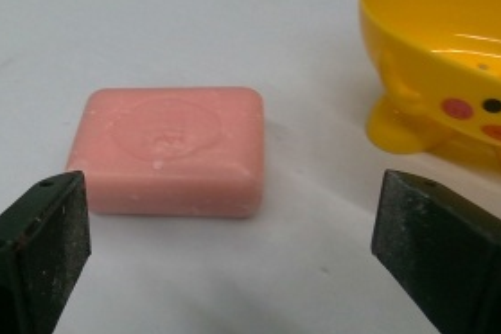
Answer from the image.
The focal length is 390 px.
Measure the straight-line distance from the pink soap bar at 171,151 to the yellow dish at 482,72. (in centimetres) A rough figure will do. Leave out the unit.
10
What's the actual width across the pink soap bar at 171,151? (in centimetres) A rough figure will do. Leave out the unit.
7
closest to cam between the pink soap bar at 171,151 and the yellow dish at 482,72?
yellow dish
